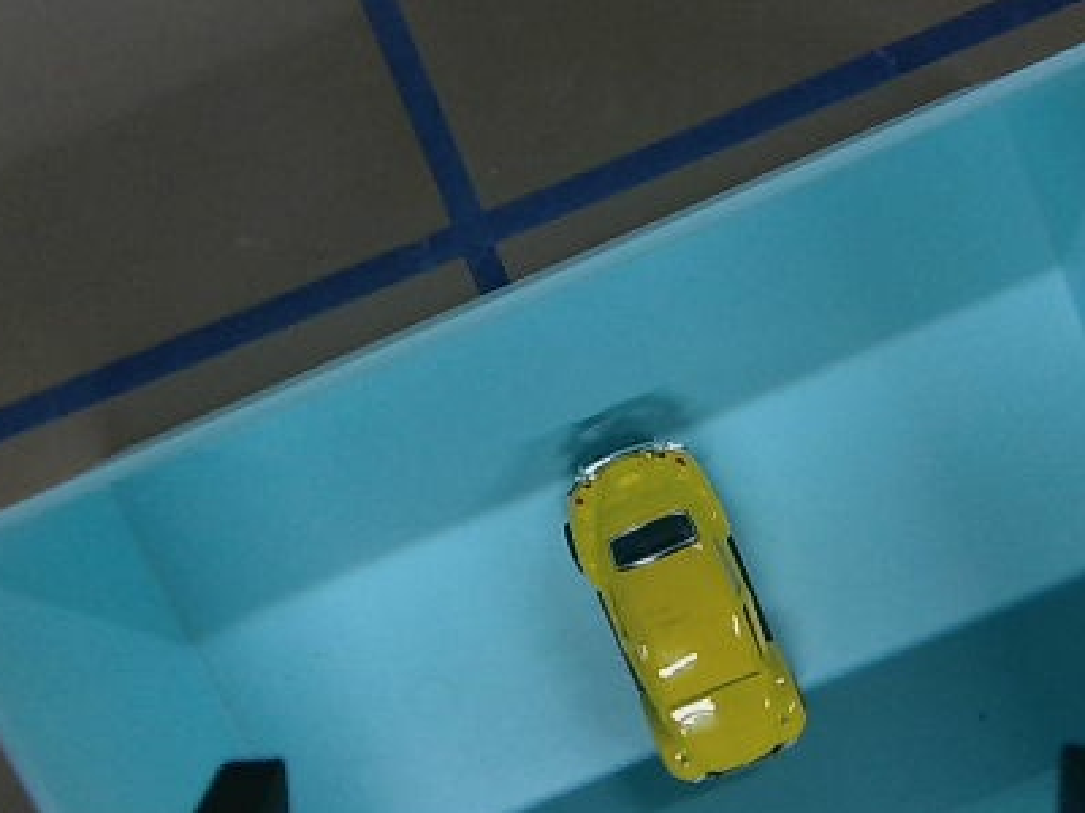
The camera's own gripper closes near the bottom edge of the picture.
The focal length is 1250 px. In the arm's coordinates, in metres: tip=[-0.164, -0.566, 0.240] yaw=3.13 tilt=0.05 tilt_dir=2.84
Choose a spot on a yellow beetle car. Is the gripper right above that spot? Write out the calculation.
Yellow beetle car: at (649, 529)
Where the gripper would land: (579, 434)
Offset right in the picture ≈ 0.018 m
Offset up in the picture ≈ -0.022 m
Picture right, in the arm's axes = (cos(yaw), sin(yaw)) = (cos(3.13), sin(3.13)) = (-1.000, 0.012)
Picture up, in the arm's axes = (-sin(yaw), cos(yaw)) = (-0.012, -1.000)
Move = offset right × picture right + offset up × picture up = 0.018 × (-1.000, 0.012) + (-0.022) × (-0.012, -1.000) = (-0.018, 0.022) m
New position = tip + move = (-0.164, -0.566) + (-0.018, 0.022) = (-0.182, -0.544) m
Distance to move = √((-0.018)² + 0.022²) = 0.028 m
Lined up (within 0.02 m)? 0.028 ≥ 0.02, so no
